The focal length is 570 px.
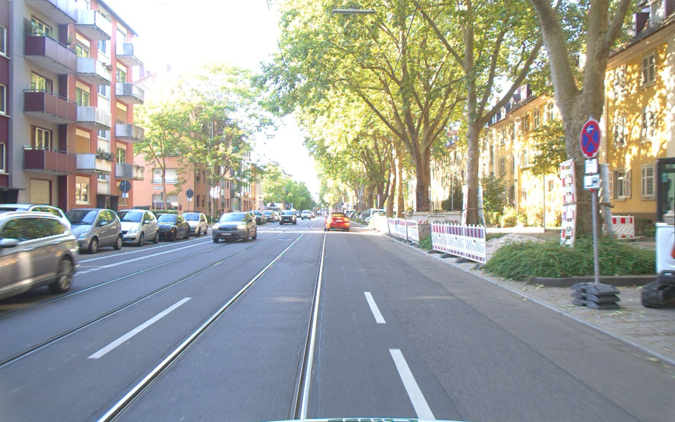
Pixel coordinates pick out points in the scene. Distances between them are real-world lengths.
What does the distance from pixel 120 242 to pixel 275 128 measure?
44296 millimetres

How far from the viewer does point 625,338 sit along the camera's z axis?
7163 mm

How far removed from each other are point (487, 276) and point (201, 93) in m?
49.5

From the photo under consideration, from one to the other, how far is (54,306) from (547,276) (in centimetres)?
937

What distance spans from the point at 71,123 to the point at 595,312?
1219 inches

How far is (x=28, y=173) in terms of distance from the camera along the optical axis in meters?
29.7

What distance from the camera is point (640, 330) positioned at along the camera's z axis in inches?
295

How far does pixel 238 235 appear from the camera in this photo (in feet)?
92.2

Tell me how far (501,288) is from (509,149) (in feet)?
154

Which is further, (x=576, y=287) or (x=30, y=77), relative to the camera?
(x=30, y=77)

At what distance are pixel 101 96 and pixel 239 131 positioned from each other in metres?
24.3

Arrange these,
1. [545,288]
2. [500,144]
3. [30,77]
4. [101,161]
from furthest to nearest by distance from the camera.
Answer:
[500,144], [101,161], [30,77], [545,288]

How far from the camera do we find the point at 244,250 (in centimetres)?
2235

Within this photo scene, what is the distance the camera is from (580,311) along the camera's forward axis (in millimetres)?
9001

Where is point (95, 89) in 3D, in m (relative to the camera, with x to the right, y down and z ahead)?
(-16.17, -7.37, 37.14)

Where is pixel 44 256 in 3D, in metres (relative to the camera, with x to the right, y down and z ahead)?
(-5.11, 0.80, 9.71)

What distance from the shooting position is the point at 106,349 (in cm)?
631

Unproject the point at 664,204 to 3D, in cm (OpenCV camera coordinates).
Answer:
(495, -5, 873)

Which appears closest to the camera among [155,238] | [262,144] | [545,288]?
[545,288]

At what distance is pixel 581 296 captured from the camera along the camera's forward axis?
945cm

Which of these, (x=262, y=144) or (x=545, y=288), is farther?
(x=262, y=144)

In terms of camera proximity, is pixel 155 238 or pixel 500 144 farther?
pixel 500 144

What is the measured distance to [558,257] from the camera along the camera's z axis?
1217 centimetres
